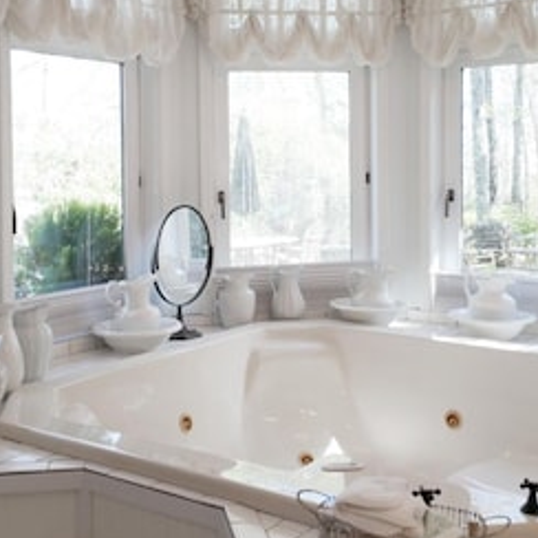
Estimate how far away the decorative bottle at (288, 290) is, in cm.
368.6
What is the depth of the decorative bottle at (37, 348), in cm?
270.7
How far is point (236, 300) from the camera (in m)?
3.566
